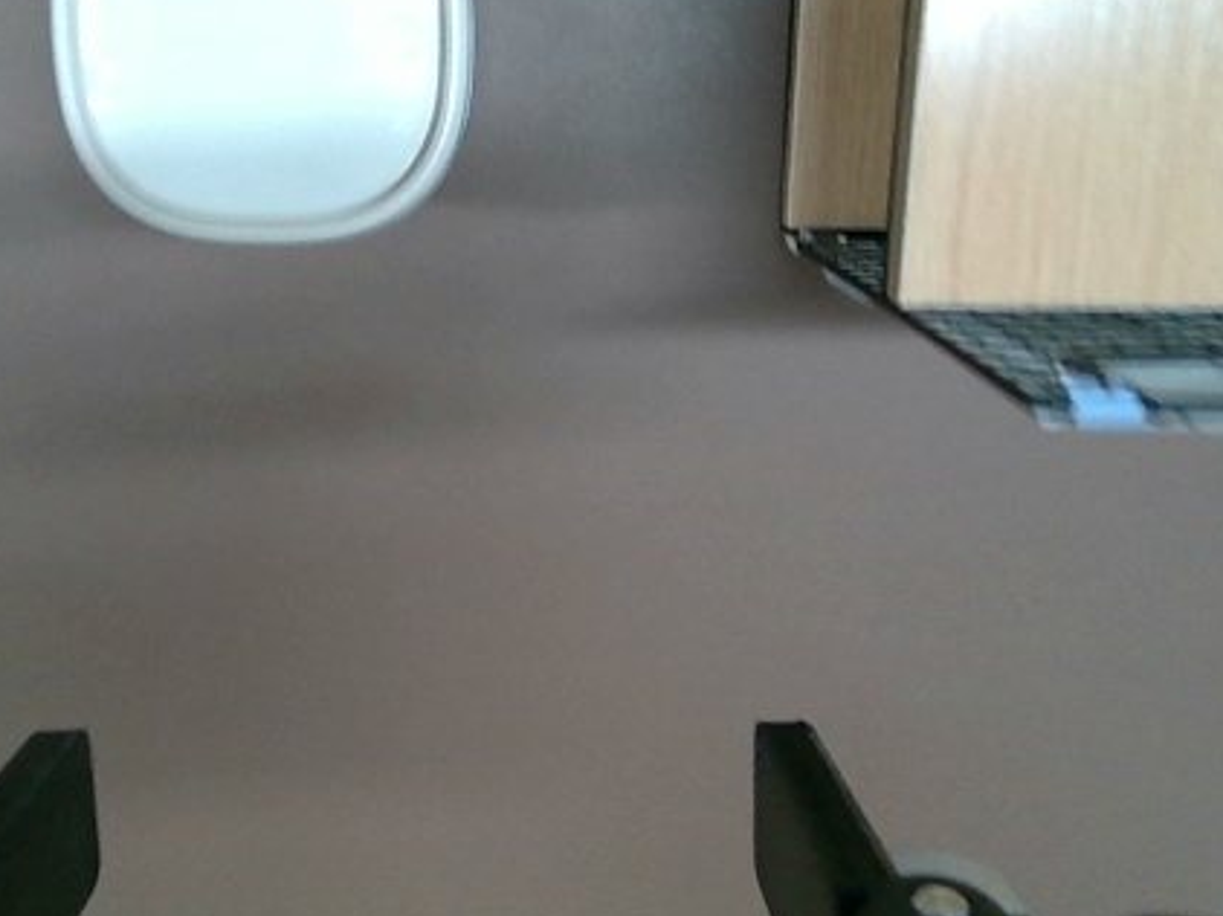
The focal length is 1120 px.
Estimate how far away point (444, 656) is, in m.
0.543
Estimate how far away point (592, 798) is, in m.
0.563
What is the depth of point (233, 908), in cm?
58.3
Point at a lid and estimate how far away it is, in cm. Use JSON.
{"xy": [265, 10], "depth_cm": 35.2}
